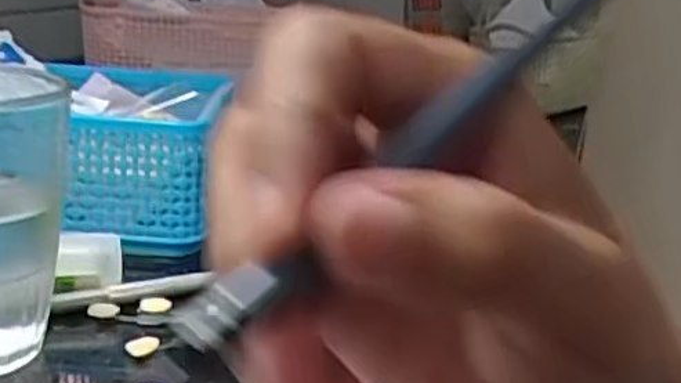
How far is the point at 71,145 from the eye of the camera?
1.221 feet

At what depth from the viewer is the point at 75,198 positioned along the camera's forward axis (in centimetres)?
38.0

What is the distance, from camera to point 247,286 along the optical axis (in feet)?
0.431

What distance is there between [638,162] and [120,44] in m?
0.415

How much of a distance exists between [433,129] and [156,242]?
10.01 inches

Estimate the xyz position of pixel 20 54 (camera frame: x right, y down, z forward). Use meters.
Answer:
(-0.182, -0.078, 0.474)

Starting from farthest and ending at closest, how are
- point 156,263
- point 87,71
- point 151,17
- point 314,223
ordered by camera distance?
point 151,17, point 87,71, point 156,263, point 314,223

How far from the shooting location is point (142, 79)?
0.481m

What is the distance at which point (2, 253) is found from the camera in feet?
0.953

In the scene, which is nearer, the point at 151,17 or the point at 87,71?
the point at 87,71

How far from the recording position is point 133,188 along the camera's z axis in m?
0.382

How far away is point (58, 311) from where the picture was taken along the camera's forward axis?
0.316 metres

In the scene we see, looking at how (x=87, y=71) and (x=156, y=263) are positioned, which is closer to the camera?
(x=156, y=263)

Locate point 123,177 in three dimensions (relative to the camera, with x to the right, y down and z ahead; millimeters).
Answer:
(-98, -6, 380)

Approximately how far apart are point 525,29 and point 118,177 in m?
0.643

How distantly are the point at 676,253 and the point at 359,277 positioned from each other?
344mm

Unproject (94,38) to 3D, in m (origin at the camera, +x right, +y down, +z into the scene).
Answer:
(-0.193, -0.121, 0.657)

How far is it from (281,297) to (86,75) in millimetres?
389

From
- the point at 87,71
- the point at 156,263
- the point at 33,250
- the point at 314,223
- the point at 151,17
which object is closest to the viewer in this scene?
the point at 314,223

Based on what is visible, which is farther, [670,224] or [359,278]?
[670,224]

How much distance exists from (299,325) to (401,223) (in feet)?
0.073

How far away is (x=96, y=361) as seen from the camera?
293 mm

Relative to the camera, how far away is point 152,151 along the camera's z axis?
0.375 metres
